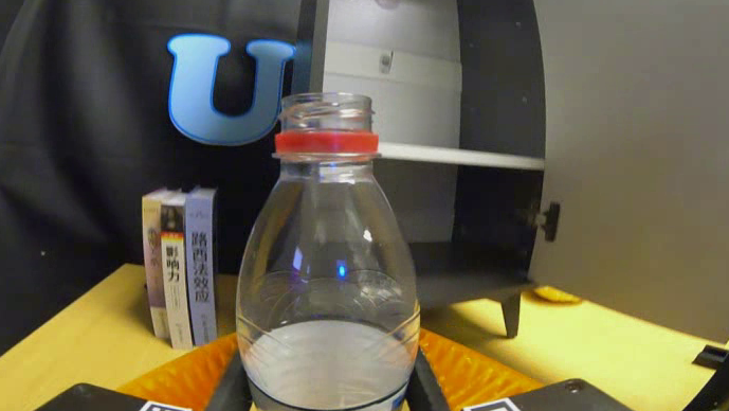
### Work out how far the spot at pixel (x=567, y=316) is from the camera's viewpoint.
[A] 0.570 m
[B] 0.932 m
[A] 0.570 m

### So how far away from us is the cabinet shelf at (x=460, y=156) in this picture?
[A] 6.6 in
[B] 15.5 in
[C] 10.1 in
[B] 15.5 in

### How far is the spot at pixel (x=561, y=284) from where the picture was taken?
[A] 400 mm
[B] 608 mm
[A] 400 mm

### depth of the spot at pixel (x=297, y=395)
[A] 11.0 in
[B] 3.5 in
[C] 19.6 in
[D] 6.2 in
[B] 3.5 in

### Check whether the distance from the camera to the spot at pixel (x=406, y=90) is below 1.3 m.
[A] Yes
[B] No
[A] Yes

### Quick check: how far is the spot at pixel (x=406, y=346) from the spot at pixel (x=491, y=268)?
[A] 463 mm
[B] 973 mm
[A] 463 mm

